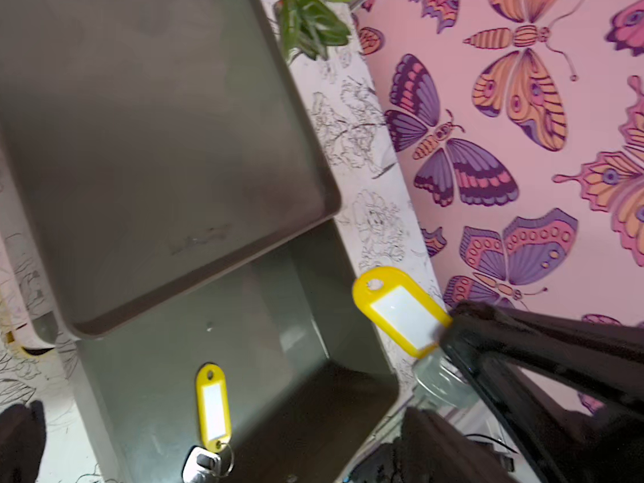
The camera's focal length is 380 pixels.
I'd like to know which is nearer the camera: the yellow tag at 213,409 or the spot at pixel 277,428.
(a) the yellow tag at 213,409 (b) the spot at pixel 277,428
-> (a)
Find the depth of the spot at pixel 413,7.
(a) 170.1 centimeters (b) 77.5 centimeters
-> (b)
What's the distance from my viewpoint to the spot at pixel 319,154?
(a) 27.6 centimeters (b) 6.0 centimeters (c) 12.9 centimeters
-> (a)
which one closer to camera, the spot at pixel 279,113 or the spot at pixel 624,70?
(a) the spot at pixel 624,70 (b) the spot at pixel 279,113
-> (b)
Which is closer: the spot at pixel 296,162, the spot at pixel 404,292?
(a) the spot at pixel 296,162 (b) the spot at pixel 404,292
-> (b)
